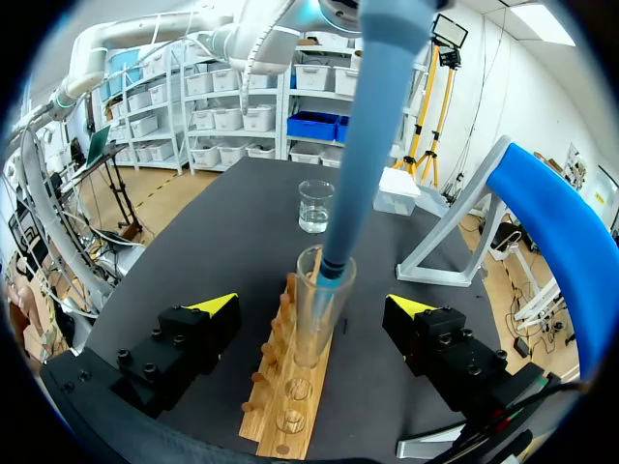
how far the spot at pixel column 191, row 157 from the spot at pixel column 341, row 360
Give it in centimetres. 255.9 cm.
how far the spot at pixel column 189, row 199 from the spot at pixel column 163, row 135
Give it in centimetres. 111.0 cm.
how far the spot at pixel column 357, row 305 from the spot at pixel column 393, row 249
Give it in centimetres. 14.7 cm.
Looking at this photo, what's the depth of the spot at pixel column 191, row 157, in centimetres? 203.6 cm.
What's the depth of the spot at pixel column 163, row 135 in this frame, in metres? 1.880 m.
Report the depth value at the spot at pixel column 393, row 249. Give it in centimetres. 37.0 cm.
